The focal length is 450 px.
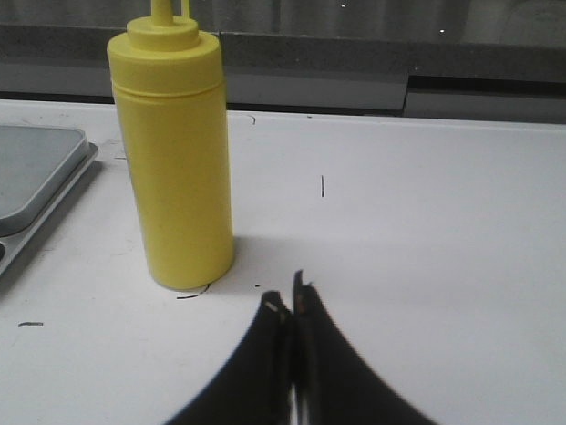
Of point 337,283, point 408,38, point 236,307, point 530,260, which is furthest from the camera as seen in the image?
point 408,38

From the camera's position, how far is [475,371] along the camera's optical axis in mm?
271

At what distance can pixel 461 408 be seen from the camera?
253 millimetres

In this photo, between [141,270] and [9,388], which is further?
[141,270]

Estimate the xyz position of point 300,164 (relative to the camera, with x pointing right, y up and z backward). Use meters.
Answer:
(0.018, 0.049, -0.462)

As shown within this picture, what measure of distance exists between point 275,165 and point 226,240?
0.161 meters

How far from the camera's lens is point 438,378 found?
10.52 inches

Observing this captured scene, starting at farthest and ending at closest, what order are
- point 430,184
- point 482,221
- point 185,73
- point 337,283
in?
point 430,184 → point 482,221 → point 337,283 → point 185,73

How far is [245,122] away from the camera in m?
0.536

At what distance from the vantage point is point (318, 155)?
1.564 ft

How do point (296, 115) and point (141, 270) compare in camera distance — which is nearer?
point (141, 270)

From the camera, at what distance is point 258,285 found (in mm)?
321

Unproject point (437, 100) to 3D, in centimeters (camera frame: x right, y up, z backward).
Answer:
(19.0, 13.7, -55.2)

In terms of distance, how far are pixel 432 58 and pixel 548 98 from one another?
0.160 metres

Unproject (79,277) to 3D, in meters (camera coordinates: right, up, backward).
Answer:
(-0.144, -0.046, -0.323)

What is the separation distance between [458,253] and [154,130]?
25.0 cm

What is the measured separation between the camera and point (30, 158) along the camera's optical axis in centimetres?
38.4

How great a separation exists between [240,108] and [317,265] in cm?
29.6

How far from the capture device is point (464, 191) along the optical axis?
43.0 centimetres

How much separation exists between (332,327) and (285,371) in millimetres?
14

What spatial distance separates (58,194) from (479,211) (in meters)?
0.362

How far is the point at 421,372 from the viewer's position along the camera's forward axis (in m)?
0.270

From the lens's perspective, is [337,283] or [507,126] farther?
[507,126]
